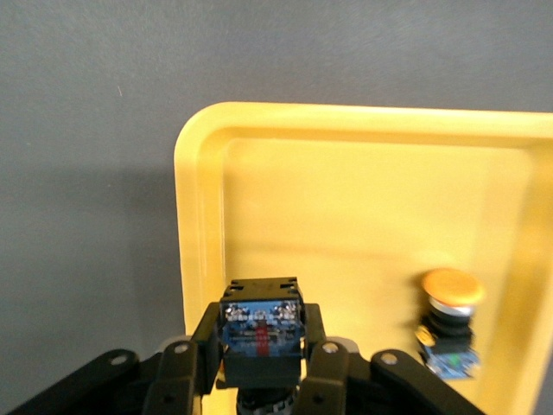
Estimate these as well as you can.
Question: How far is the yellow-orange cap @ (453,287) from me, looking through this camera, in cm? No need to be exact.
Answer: 23 centimeters.

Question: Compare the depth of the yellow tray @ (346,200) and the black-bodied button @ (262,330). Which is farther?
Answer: The yellow tray.

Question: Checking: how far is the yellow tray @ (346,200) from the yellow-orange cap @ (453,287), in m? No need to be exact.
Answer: 0.10 meters.

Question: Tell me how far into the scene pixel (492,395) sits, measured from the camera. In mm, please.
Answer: 273 millimeters.

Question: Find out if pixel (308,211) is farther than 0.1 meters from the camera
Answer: Yes.

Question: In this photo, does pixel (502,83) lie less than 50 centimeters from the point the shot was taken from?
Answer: Yes.

